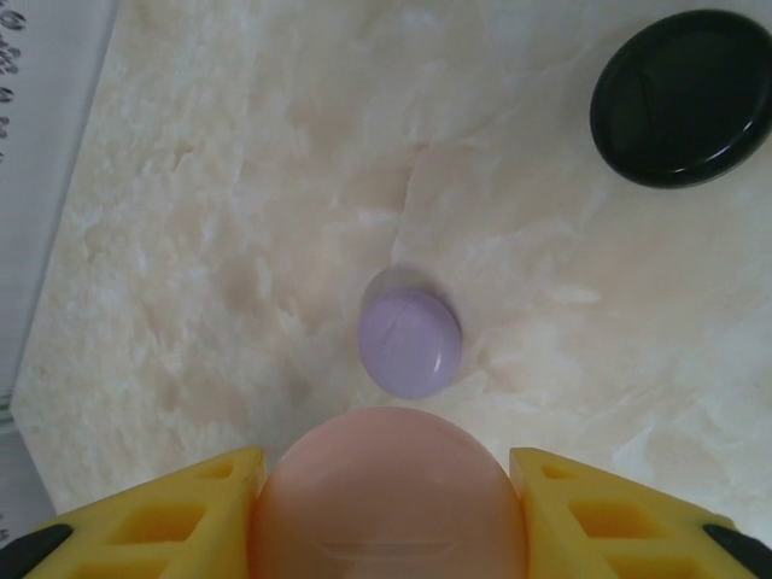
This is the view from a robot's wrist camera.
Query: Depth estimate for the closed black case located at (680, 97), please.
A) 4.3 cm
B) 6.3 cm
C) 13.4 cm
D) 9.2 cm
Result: C) 13.4 cm
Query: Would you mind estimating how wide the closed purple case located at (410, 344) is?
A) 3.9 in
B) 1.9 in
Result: B) 1.9 in
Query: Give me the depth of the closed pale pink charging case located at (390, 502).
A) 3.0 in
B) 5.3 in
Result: A) 3.0 in
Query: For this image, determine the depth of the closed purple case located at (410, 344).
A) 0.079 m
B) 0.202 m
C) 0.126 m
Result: B) 0.202 m
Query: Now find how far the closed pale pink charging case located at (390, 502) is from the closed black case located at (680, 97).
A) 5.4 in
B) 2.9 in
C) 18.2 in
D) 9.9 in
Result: A) 5.4 in
